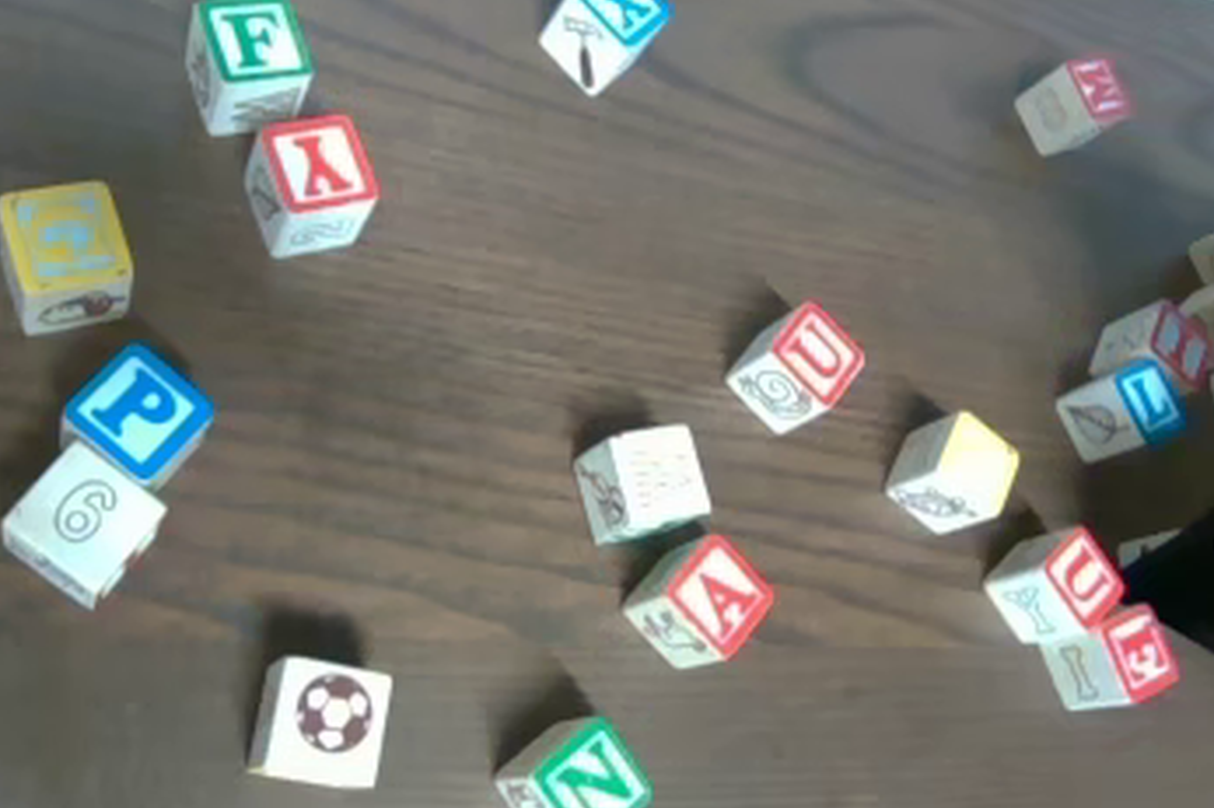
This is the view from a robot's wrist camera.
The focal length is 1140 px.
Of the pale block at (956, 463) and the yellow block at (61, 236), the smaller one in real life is the yellow block.
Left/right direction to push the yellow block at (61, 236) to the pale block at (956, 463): right.
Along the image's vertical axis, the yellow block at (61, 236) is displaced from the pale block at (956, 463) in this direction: up.
